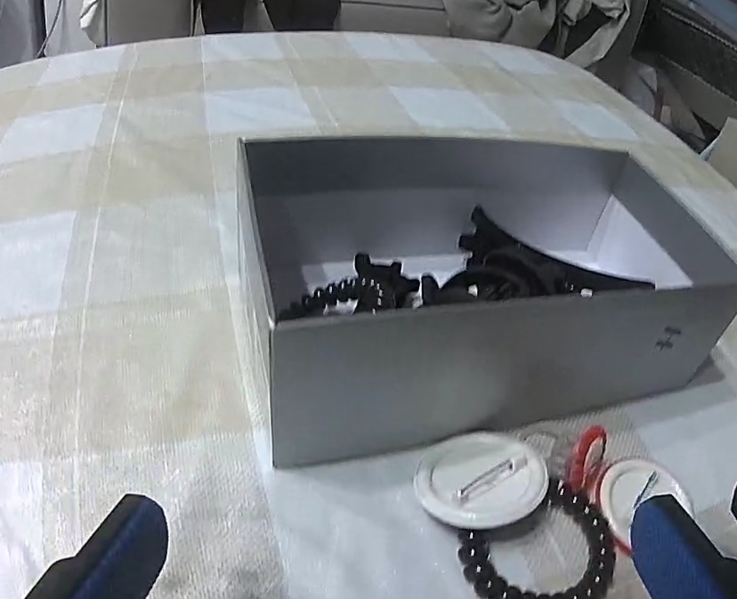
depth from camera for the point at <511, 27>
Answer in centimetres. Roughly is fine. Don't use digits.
one hundred eleven centimetres
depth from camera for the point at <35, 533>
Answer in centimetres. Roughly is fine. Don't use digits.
thirteen centimetres
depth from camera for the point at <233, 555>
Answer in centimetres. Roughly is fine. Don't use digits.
fourteen centimetres
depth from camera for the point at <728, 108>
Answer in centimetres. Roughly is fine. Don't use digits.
one hundred fifty-three centimetres
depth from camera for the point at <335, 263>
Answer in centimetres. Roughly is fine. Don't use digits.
twenty-four centimetres
